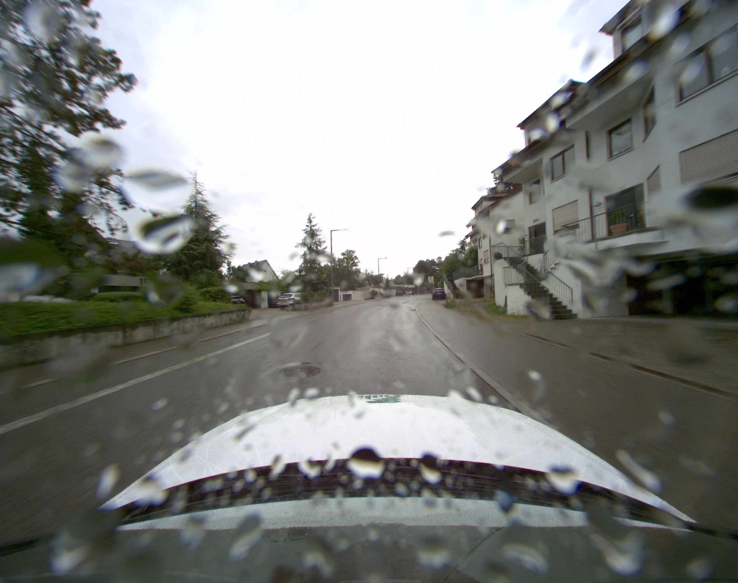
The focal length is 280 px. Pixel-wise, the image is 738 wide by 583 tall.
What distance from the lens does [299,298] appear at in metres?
24.2

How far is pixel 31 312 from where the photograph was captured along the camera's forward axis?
628 centimetres

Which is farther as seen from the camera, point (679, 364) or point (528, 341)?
point (528, 341)

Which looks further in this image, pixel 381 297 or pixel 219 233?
pixel 381 297

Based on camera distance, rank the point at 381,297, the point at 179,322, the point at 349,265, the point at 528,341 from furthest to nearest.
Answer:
the point at 349,265 > the point at 381,297 > the point at 179,322 > the point at 528,341

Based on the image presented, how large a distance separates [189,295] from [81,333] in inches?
152

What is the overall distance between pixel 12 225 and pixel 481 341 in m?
13.7

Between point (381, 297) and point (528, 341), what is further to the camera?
point (381, 297)

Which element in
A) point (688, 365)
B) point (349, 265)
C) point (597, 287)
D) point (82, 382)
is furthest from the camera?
point (349, 265)

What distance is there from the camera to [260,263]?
55008 millimetres

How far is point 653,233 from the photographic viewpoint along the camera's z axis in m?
9.03

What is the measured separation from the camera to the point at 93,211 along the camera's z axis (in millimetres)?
7882

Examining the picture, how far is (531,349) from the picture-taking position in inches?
257

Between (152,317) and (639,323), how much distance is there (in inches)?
620

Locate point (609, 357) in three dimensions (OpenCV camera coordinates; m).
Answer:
(4.54, 1.28, 5.32)

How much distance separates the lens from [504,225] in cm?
2788

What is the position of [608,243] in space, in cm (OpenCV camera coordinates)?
(857, -168, 1011)

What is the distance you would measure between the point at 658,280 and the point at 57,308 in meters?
22.1

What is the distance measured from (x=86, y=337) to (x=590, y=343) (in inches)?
481

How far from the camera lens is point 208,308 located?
461 inches

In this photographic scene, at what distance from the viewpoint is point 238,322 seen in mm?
13417

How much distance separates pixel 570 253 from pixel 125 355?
52.9ft

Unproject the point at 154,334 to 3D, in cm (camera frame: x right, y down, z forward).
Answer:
(-696, 139, 876)
